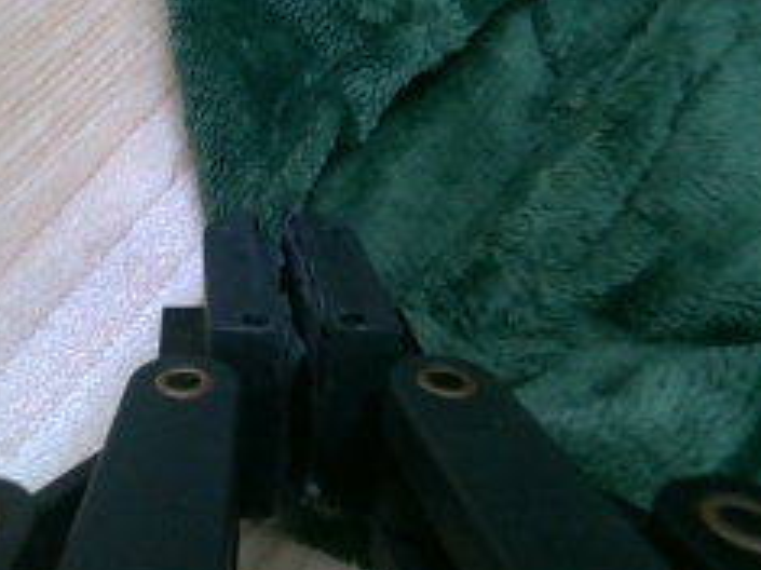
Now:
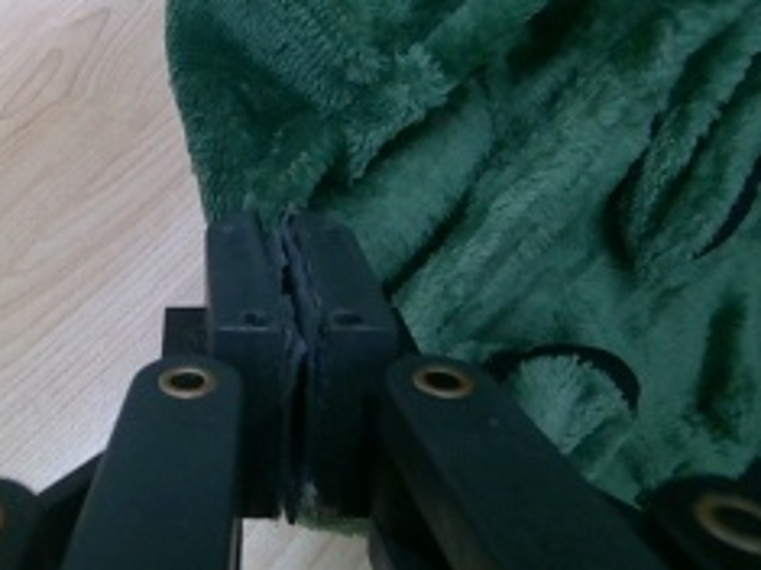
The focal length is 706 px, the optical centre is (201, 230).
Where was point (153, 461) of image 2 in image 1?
on the gripper
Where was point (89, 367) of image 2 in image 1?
out of view
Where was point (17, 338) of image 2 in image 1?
out of view
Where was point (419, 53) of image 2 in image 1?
moved
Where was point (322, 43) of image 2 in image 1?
moved
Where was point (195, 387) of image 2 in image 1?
on the gripper
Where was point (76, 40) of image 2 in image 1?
out of view
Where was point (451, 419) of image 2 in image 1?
on the gripper
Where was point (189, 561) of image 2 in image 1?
on the gripper
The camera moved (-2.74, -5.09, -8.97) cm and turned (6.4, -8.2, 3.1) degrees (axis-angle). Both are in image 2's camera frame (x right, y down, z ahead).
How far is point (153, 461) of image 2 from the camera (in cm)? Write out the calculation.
In image 1: it moves with the camera, so can't triangulate
Depth: about 6.1 cm
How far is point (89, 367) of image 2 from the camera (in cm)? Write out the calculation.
In image 1: out of view, so can't triangulate
Depth: about 22.4 cm
